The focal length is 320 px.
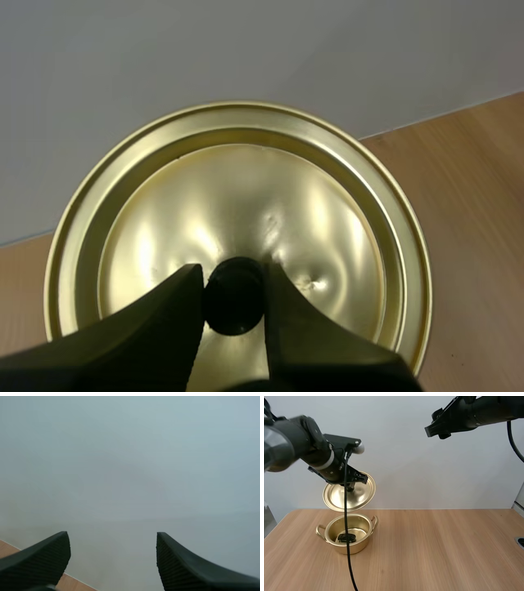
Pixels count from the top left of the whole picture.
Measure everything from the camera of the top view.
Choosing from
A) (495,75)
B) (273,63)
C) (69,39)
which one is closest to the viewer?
(69,39)

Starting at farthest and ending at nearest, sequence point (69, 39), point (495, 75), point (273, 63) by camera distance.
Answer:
point (495, 75), point (273, 63), point (69, 39)

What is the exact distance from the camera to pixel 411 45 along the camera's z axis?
288mm

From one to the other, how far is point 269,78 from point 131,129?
0.132 meters

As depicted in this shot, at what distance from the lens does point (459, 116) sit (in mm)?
415

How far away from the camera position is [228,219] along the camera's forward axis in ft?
0.538

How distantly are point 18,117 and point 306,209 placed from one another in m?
0.232

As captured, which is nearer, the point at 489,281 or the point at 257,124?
the point at 257,124

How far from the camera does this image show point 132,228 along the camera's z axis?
0.537ft

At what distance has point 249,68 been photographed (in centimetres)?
26.0

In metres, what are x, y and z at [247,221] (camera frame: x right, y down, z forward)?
(-0.010, 0.014, 0.164)

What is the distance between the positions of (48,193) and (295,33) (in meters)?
0.293

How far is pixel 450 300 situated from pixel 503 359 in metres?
0.064

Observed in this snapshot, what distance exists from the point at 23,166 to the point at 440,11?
1.276 ft

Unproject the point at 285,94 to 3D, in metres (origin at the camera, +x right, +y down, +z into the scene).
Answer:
(0.016, -0.095, 0.299)

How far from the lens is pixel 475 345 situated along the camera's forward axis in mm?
303

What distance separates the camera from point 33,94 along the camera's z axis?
0.225 metres

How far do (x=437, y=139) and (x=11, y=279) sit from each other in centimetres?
55.1

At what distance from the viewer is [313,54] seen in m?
0.265

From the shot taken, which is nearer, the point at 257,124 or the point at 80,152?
the point at 257,124

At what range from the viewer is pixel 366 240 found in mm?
161

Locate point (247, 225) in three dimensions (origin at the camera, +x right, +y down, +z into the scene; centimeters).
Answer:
(-1.0, 1.5, 16.3)
